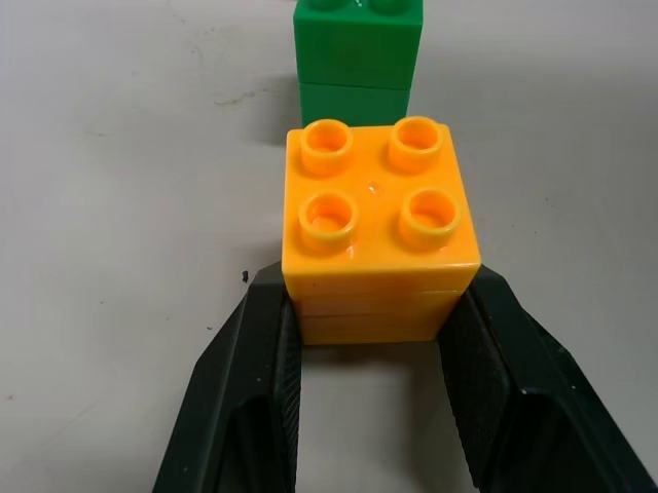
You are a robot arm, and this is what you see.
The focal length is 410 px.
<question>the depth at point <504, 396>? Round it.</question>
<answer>6 centimeters</answer>
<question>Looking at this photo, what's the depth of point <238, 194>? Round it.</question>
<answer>12 centimeters</answer>
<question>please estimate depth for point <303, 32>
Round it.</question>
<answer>9 centimeters</answer>
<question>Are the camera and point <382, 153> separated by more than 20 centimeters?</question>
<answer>no</answer>
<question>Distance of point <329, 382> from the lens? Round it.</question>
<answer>9 centimeters</answer>
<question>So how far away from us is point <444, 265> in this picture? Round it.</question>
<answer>7 centimeters</answer>
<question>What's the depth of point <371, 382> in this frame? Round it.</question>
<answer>9 centimeters</answer>
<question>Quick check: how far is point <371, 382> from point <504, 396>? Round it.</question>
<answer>3 centimeters</answer>
